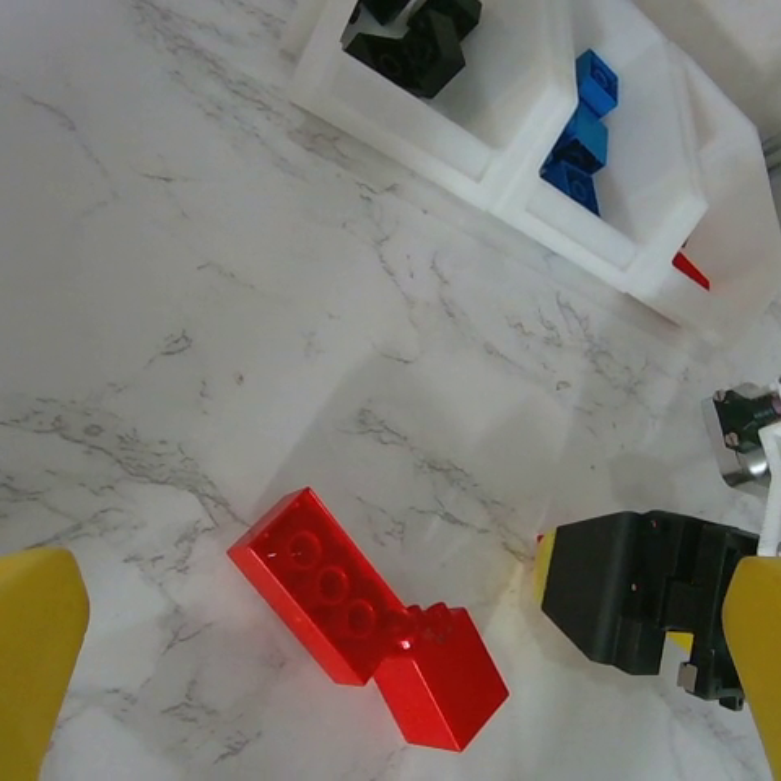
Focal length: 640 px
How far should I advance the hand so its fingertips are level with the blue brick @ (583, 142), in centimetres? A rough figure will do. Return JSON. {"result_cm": 37}
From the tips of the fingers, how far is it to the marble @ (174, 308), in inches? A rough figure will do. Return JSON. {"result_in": 7}
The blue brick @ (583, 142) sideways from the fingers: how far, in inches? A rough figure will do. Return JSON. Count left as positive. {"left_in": -4}
